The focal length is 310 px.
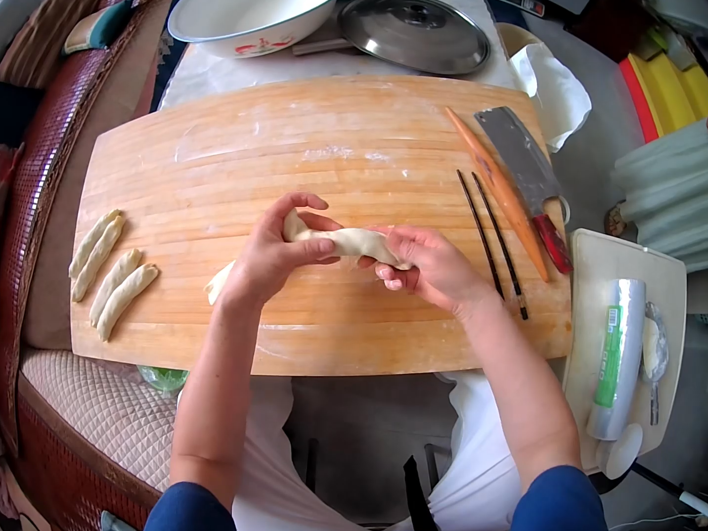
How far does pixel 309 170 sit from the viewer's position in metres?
0.444

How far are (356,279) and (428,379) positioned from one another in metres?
0.567

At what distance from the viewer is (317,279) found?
0.417m

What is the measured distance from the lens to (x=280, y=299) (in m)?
0.415

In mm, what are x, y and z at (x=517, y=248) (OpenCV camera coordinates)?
(253, -30, 423)

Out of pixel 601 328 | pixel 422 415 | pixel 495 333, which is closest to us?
pixel 495 333

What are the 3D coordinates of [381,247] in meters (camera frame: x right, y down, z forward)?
(0.030, -0.019, 0.330)

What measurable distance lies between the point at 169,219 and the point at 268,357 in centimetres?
28.3

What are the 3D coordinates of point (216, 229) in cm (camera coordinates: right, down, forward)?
(-20.7, -5.8, 42.8)

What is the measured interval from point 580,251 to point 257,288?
0.546m

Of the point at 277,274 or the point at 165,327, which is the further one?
the point at 165,327

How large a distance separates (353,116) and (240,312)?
0.353 m

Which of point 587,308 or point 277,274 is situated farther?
point 587,308

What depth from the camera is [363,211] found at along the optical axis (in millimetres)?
435

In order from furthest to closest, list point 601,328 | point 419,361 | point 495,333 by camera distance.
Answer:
point 601,328 → point 419,361 → point 495,333

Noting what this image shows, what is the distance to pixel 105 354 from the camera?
0.407 m

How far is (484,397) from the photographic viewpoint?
1.317 ft

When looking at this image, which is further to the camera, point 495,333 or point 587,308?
point 587,308

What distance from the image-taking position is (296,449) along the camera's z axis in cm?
76.8

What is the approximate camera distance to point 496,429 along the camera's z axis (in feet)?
1.123

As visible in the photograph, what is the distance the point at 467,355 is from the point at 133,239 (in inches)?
22.99

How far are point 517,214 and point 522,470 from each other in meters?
0.351

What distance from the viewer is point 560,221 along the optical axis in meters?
0.424
